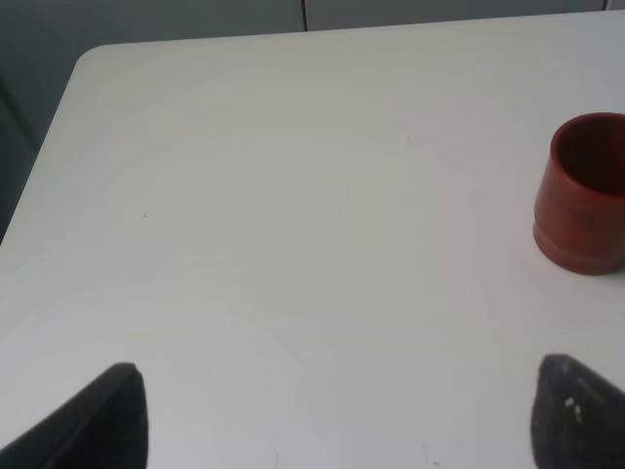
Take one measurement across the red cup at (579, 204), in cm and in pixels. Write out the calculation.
Actual span ≈ 11.1 cm
Endpoints: (579, 116), (579, 273)
Span in the image = 273 − 116 = 157 px
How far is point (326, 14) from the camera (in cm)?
78.8
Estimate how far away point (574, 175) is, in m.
0.432
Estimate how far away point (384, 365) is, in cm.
40.0
